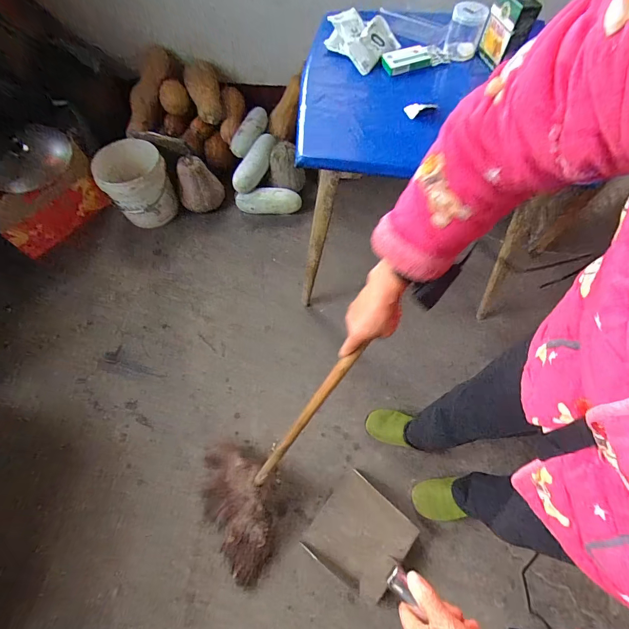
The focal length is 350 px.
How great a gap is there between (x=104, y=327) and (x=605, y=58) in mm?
1607

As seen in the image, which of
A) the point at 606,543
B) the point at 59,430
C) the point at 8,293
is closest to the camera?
the point at 606,543

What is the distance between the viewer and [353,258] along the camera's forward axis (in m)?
1.459

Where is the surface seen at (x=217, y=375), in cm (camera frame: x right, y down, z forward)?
(-36.9, 23.2, 132.5)

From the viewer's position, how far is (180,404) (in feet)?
4.196

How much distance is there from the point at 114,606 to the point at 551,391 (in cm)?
130.7

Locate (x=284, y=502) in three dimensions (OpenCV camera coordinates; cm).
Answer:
(-9.5, 59.4, 109.3)

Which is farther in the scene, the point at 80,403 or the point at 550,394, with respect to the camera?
the point at 80,403

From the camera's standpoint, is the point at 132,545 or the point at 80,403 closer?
the point at 132,545

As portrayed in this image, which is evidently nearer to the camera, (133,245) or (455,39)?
(455,39)

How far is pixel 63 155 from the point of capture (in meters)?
1.425

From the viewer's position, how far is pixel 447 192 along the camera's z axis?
34.7cm

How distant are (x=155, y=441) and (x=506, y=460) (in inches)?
46.88

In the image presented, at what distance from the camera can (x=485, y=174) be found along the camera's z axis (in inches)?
12.61

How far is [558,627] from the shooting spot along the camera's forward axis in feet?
3.172

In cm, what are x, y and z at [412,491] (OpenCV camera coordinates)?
(30.2, 54.9, 107.1)

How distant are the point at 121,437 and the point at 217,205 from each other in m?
1.103

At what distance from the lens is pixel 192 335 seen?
1.396 metres

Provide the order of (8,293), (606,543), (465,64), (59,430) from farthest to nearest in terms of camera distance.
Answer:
(8,293) > (59,430) > (465,64) > (606,543)

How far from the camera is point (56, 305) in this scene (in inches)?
58.93

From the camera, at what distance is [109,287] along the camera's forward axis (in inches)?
58.17

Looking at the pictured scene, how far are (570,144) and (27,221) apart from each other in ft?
6.028

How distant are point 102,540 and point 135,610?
0.723ft
